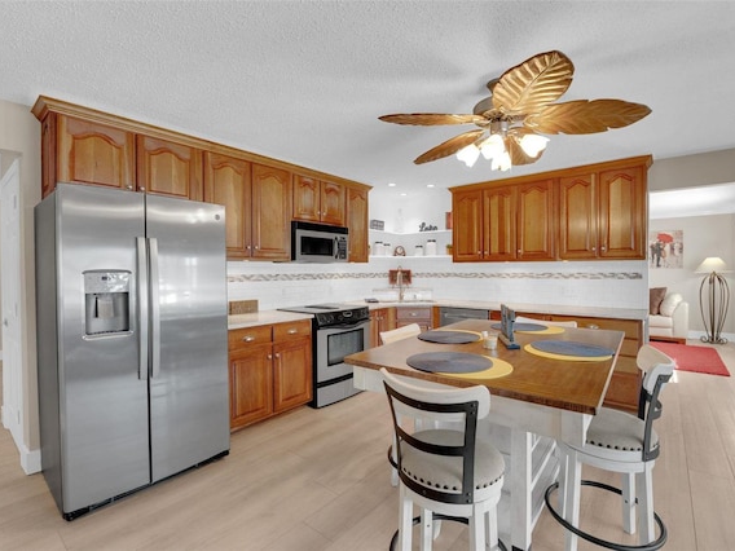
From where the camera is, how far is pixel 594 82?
7.28ft

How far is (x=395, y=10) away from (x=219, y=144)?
2.13m

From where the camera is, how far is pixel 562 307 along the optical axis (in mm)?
4253

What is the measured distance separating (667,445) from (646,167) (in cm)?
247

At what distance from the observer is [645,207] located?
145 inches

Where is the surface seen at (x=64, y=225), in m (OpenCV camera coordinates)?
(-1.63, -0.27, 2.05)

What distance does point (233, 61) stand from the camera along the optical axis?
6.63 ft

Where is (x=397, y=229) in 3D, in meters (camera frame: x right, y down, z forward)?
(0.45, -0.69, 5.74)

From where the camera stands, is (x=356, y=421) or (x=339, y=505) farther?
(x=356, y=421)

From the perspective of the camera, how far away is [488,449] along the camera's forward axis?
1553mm

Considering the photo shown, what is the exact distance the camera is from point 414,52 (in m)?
1.94

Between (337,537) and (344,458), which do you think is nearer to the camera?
(337,537)

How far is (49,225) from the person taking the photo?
7.21ft

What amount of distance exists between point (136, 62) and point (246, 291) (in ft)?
7.42

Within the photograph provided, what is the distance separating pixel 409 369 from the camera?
65.6 inches

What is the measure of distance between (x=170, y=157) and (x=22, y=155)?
0.89 metres

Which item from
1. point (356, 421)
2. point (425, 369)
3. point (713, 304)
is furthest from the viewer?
point (713, 304)

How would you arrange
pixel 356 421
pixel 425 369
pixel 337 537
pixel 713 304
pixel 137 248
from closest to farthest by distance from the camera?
pixel 425 369 < pixel 337 537 < pixel 137 248 < pixel 356 421 < pixel 713 304

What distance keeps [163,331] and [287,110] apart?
66.0 inches

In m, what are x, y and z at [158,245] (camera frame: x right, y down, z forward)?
(-1.31, -0.19, 2.39)

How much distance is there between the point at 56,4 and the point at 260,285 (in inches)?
108

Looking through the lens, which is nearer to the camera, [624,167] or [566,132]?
[566,132]

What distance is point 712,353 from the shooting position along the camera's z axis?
5.85 m
